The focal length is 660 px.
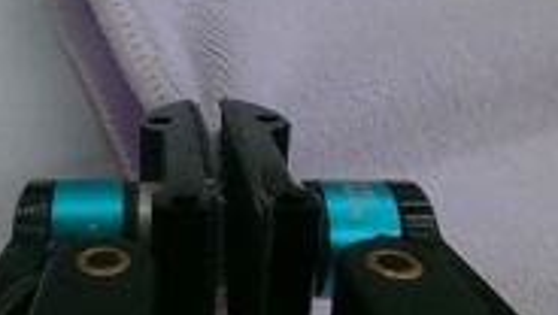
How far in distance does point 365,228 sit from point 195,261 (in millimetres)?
21

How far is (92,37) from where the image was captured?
0.14 metres

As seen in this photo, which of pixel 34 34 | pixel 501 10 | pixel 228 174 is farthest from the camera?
pixel 501 10

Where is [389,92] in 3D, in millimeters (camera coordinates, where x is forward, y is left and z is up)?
(170, -26, 16)

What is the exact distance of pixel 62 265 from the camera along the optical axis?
67 mm

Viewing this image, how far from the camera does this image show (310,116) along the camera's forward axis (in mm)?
157

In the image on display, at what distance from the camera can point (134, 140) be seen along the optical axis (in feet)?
0.40

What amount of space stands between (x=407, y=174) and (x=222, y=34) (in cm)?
5.5

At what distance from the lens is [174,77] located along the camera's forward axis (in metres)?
0.12

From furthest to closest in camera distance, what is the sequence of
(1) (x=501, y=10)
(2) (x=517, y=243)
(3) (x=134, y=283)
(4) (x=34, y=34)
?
1. (1) (x=501, y=10)
2. (2) (x=517, y=243)
3. (4) (x=34, y=34)
4. (3) (x=134, y=283)

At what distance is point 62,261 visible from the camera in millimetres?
68

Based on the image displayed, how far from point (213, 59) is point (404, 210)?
73 mm

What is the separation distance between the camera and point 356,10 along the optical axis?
0.18 meters

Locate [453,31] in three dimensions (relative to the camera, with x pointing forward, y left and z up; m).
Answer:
(0.188, -0.045, 0.034)

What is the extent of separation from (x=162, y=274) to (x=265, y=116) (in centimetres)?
3.2

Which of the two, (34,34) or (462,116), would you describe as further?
(462,116)

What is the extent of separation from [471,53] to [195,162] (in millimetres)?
118

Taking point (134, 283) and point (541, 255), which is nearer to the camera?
point (134, 283)

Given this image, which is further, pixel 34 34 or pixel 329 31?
pixel 329 31

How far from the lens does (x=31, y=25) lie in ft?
0.47

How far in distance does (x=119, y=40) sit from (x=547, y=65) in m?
0.13

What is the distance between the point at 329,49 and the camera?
171 mm

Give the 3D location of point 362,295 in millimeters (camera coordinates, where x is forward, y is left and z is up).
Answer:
(70, -8, -14)
